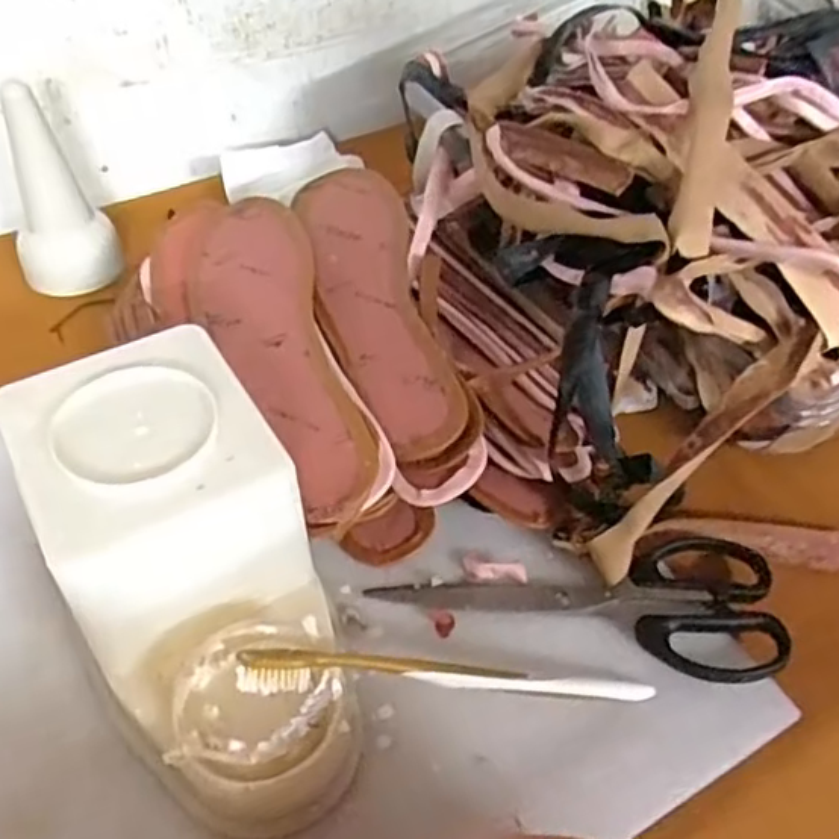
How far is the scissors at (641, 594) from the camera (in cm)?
42.3
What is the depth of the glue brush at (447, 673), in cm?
36.9
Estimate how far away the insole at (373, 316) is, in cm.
49.0
